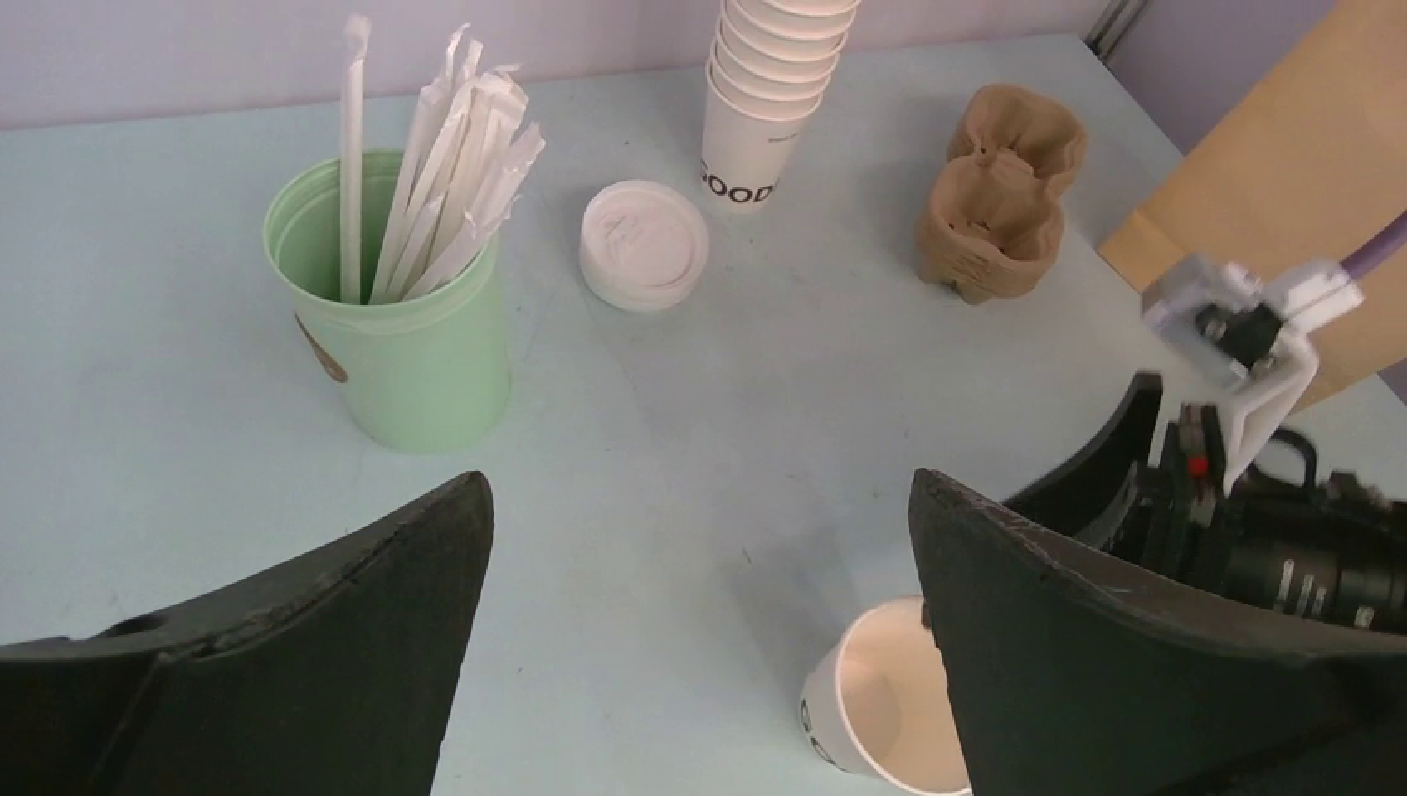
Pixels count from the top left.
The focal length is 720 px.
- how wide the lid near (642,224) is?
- 9.2 cm
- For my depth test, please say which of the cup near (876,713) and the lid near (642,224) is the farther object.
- the lid
